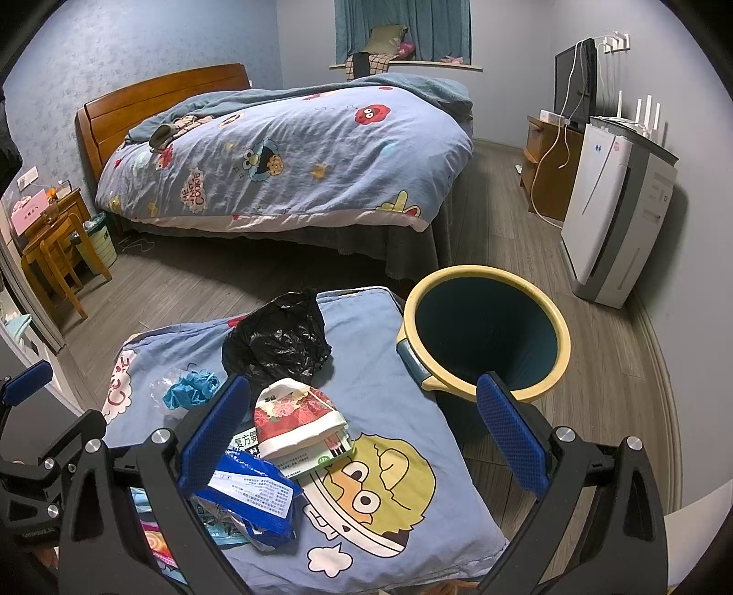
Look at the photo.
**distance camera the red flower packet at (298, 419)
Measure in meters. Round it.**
0.27 meters

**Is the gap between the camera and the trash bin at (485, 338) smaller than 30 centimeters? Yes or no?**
no

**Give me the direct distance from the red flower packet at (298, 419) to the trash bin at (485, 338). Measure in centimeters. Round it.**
41 centimeters

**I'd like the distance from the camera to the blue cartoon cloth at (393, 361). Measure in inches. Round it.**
14 inches

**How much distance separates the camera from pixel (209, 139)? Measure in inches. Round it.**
28 inches

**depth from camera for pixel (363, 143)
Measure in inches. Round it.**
20 inches

